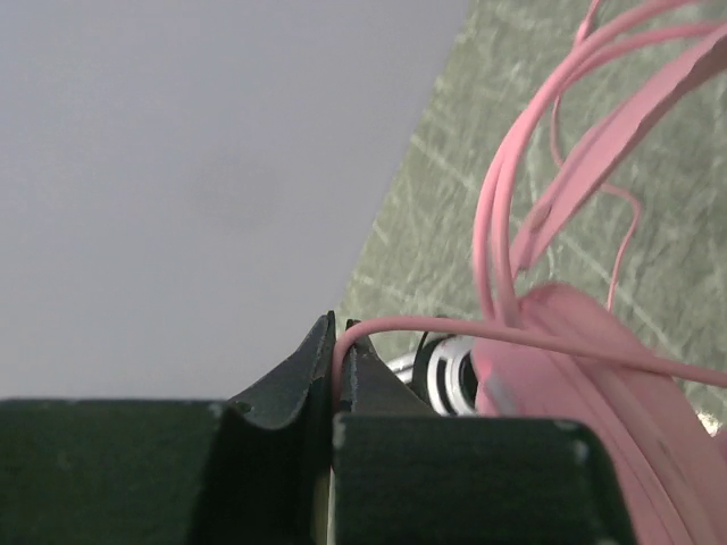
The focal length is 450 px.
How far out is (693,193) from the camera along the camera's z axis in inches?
15.97

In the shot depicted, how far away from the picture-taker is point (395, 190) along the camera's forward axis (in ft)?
2.347

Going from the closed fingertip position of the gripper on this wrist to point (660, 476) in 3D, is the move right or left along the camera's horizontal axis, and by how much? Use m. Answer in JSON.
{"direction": "right", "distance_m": 0.093}

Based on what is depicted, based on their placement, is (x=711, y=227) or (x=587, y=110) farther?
(x=587, y=110)

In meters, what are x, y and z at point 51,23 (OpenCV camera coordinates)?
(-0.306, -0.249, 0.435)

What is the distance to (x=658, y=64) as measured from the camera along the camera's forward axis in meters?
0.450

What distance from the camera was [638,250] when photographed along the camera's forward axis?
43.1cm

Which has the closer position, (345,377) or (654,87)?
(345,377)

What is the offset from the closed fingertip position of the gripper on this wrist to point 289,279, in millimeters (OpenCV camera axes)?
(-109, -11, 555)

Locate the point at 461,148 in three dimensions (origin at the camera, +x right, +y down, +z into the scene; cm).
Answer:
(14.1, -18.0, 62.8)

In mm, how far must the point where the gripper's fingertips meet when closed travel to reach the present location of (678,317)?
383

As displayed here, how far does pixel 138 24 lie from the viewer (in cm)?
47.0

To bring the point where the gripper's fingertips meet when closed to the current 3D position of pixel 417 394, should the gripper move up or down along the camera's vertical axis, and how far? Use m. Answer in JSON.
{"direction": "down", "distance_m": 0.111}

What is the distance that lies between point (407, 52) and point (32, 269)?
57.1cm

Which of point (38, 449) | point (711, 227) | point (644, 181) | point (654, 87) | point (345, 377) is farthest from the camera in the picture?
point (644, 181)

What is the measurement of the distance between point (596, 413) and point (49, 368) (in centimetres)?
64.3

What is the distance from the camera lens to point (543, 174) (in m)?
0.524

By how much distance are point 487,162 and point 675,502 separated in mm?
516

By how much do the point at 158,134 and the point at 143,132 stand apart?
16 mm

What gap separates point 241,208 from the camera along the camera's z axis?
616 millimetres

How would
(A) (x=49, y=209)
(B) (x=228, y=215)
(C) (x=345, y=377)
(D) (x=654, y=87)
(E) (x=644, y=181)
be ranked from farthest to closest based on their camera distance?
(B) (x=228, y=215)
(A) (x=49, y=209)
(E) (x=644, y=181)
(D) (x=654, y=87)
(C) (x=345, y=377)

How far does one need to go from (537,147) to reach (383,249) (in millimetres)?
274

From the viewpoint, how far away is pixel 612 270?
446 mm

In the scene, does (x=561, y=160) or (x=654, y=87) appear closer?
(x=654, y=87)

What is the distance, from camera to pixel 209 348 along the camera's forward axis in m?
0.678

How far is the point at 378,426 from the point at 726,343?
453mm

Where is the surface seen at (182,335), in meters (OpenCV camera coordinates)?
(-0.261, 0.087, 0.645)
